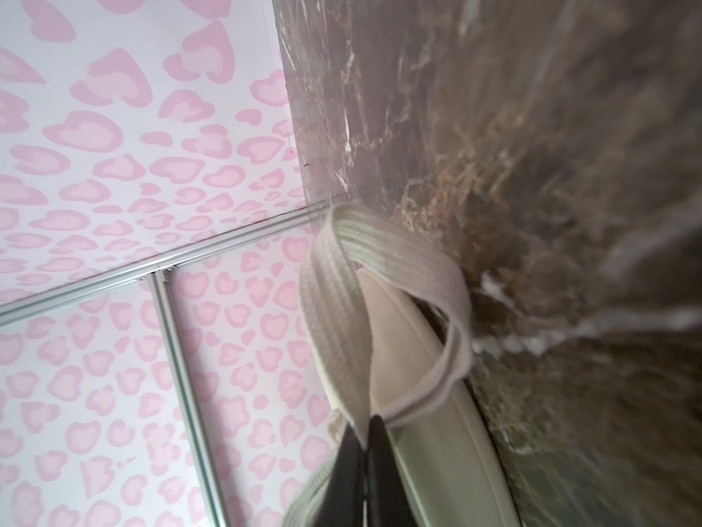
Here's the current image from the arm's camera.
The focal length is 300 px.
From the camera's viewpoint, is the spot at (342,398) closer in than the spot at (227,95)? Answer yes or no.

Yes

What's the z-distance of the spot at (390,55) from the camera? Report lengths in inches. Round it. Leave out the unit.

3

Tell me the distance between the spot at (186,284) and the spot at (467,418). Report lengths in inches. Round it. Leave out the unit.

32

